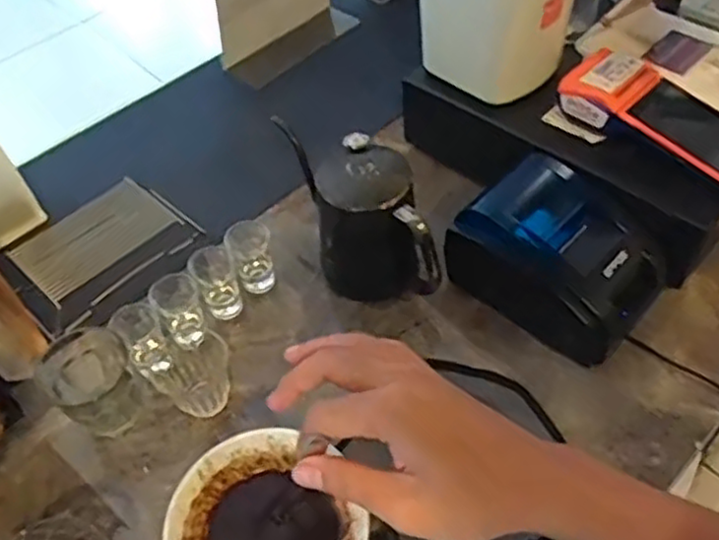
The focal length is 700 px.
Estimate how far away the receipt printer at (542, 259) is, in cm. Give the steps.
Edge pixels: (474, 200), (640, 318)
Physical span ≈ 19.7 cm
Apparent span = √((640 - 474)² + (318 - 200)²) = 204 px
Depth = focal length · physical span / apparent span = 700 · 19.7 / 204 = 67.6 cm
